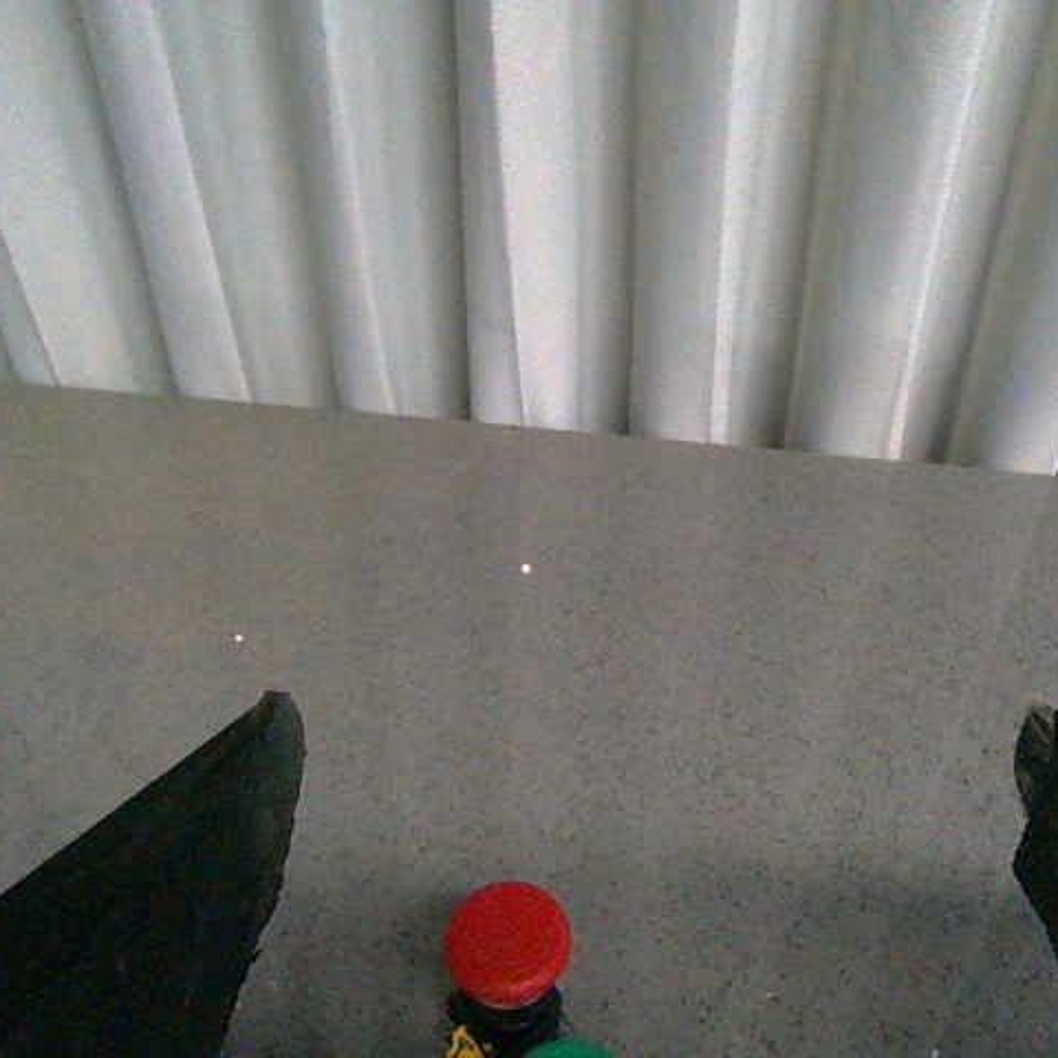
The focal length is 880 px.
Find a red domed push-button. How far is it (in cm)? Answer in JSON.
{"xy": [512, 935], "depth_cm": 26.2}
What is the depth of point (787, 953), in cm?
33.6
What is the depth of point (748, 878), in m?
0.366
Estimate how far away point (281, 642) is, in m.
0.498
